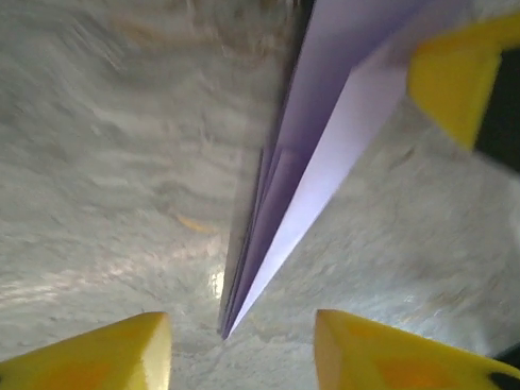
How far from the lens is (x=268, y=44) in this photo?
0.18 m

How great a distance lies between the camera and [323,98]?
0.20 metres

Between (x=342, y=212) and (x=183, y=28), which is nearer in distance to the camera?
(x=183, y=28)

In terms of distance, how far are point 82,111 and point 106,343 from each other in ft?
0.32

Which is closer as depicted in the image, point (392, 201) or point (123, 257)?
point (123, 257)

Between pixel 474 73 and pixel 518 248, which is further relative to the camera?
pixel 518 248

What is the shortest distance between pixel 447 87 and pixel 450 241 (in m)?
0.18

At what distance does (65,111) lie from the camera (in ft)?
0.46

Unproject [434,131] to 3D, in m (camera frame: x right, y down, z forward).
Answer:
(0.107, -0.040, 0.262)

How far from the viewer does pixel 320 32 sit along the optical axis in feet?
0.61

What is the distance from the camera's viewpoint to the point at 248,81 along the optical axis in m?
0.18

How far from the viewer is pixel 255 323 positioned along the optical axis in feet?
0.71

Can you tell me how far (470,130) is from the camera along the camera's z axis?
0.494 ft

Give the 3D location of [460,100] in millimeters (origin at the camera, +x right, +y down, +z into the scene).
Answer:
(71, -34, 150)

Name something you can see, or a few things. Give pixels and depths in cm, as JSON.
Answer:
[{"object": "paper plane", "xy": [320, 139], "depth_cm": 19.8}]

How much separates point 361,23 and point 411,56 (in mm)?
31

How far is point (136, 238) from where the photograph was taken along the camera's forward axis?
0.553 ft

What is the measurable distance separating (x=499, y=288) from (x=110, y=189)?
1.119ft
